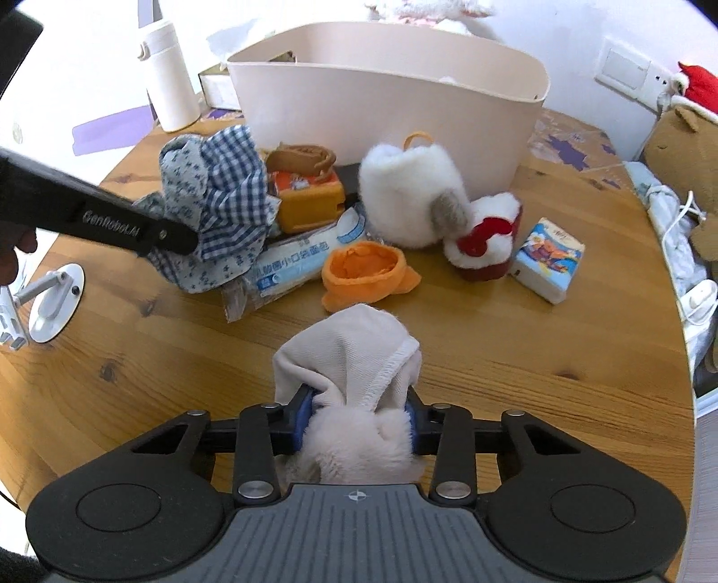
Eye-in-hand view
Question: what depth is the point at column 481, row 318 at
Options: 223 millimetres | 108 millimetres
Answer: 223 millimetres

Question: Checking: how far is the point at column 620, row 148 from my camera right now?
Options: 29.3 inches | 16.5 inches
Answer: 16.5 inches

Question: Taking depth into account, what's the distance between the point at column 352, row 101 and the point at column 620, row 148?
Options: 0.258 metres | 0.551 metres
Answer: 0.551 metres

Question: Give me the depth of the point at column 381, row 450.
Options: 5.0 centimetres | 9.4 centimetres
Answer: 9.4 centimetres

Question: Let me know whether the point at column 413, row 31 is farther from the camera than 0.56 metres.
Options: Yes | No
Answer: No

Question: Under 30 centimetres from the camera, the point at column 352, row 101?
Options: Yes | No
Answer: Yes

